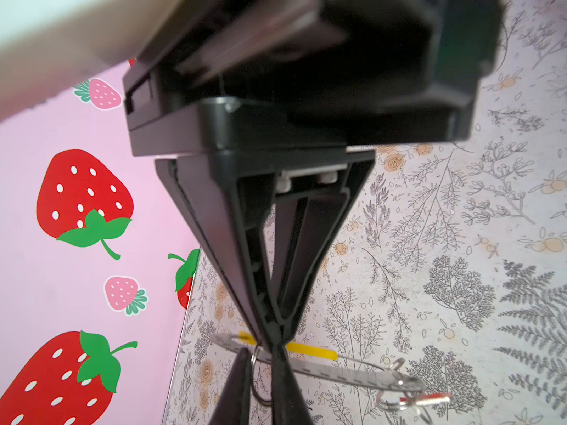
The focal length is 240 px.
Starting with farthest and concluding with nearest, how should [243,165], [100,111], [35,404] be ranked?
[100,111], [35,404], [243,165]

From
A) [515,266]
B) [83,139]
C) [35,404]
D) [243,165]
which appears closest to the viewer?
[243,165]

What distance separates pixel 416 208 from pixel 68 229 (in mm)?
607

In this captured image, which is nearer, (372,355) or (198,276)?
(372,355)

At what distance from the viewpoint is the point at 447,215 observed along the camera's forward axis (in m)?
0.309

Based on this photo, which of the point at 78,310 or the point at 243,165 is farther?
the point at 78,310

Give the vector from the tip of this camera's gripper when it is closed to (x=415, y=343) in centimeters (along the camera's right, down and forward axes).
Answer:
(15.8, 8.4, 18.6)

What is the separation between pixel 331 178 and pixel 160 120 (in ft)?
0.175

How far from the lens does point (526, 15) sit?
13.44 inches

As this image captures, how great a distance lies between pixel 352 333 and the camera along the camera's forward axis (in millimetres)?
319

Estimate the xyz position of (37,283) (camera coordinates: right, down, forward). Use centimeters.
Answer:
(-44.1, 11.7, 38.1)

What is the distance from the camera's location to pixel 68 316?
0.405 metres

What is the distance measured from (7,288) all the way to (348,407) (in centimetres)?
55.4

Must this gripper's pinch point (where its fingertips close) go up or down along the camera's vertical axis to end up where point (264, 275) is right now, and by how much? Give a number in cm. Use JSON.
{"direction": "up", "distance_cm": 3.6}

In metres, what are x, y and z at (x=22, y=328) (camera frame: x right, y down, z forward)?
(-0.443, 0.183, 0.355)

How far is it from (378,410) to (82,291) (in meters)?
0.532

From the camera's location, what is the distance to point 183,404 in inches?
17.76

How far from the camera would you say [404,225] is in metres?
0.334

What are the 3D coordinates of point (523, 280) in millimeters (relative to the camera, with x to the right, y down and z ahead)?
(232, 62, 251)

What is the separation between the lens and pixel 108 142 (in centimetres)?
51.5

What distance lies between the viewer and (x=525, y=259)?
0.256 meters

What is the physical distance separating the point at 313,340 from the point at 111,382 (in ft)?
1.395

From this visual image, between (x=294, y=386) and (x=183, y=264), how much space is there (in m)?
0.606

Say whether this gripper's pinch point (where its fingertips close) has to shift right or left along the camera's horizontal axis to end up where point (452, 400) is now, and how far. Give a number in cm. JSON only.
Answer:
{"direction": "right", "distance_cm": 17.5}

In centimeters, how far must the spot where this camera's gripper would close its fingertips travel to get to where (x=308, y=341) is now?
29.0

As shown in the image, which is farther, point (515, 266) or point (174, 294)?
point (174, 294)

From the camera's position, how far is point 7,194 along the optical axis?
372 mm
